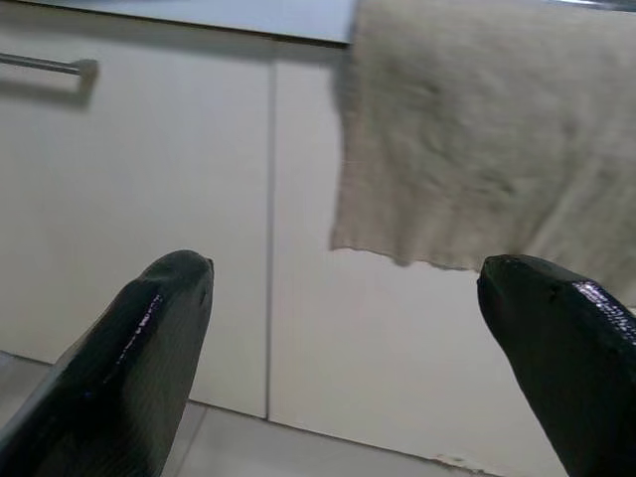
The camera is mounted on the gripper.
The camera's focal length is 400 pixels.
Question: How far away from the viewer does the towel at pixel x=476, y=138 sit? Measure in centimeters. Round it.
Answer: 35 centimeters.

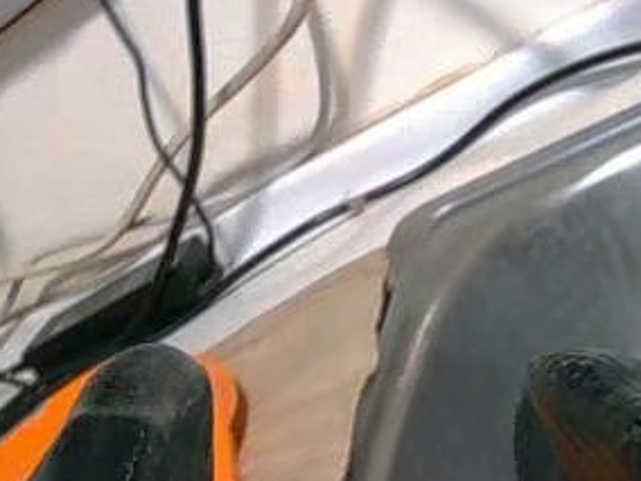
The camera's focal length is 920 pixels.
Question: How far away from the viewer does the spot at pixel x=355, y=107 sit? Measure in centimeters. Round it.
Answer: 54 centimeters.

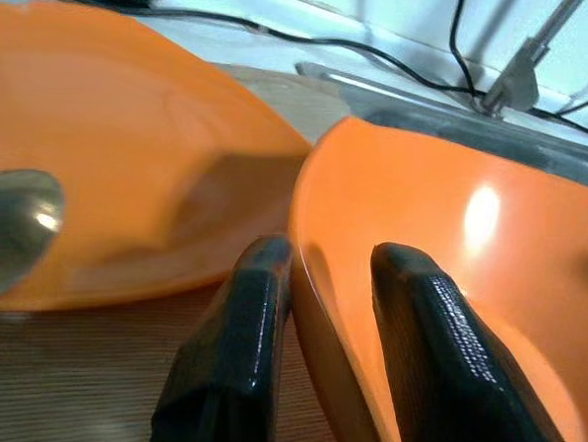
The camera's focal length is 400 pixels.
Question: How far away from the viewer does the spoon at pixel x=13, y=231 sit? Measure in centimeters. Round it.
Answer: 14 centimeters.

